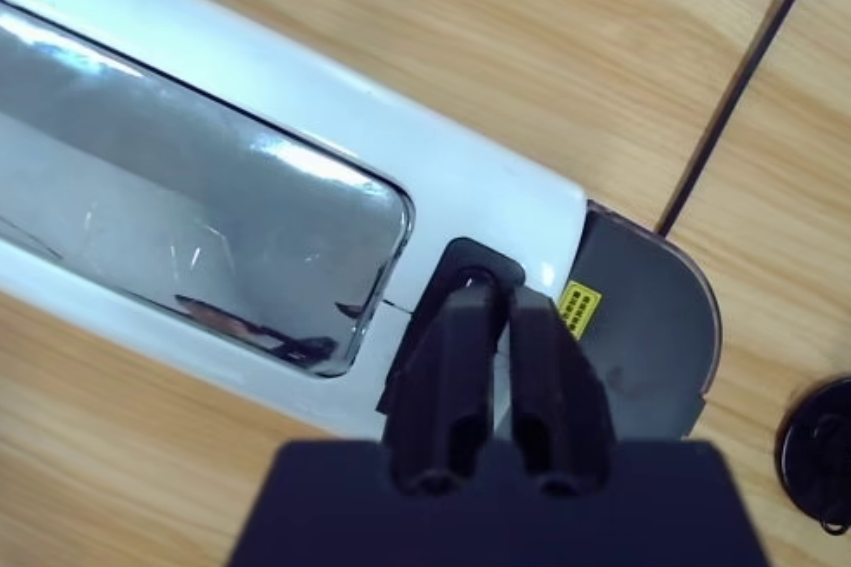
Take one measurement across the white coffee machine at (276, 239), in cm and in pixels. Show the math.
Physical size ≈ 8.5 cm
Endpoints: (212, 381), (352, 73)
Size in the image = √((352 - 212)² + (381 - 73)²) = 338 px
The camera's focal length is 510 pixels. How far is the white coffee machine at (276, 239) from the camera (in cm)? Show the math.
Distance from the camera = focal length × physical size / size in the image = 510 × 8.5 / 338 = 12.8 cm
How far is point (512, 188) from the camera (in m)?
0.131
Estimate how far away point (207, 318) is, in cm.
12.3
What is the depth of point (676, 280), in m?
0.177
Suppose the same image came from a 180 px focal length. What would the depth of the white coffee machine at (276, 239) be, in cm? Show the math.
Distance from the camera = focal length × physical size / size in the image = 180 × 8.5 / 338 = 4.5 cm
